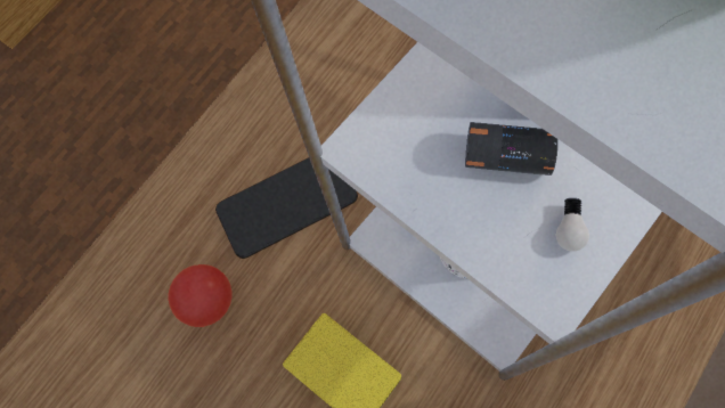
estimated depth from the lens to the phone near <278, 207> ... 77.2 cm.
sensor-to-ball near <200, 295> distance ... 68.8 cm.
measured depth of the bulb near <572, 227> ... 44.4 cm.
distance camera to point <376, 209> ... 75.7 cm.
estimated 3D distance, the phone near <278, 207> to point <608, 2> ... 58.7 cm.
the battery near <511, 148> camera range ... 45.3 cm.
